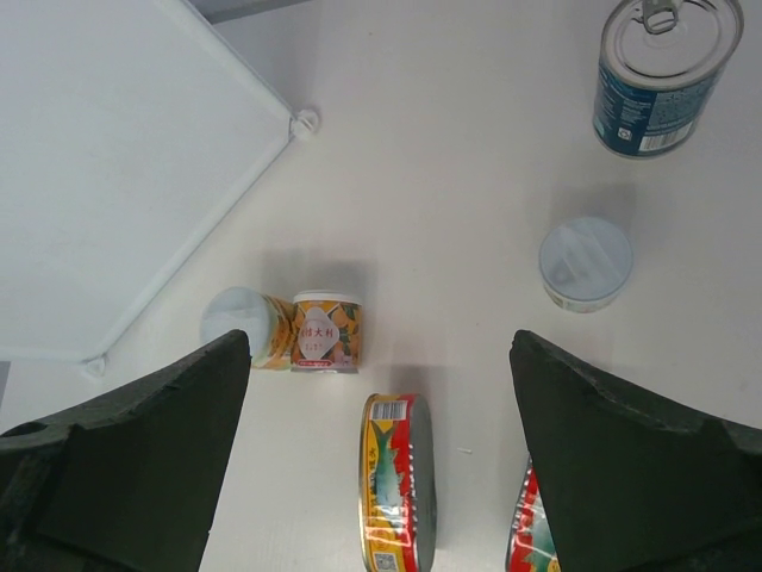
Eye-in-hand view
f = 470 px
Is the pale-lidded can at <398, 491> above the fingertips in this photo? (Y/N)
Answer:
N.
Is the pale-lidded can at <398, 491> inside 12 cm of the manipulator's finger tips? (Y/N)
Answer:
N
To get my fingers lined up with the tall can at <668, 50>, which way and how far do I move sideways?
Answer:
The TCP must translate sideways to align with the tall can at <668, 50>, by 7.9 in right.
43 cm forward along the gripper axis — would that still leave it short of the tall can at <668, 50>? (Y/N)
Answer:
N
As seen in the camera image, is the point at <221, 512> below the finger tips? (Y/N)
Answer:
Y.
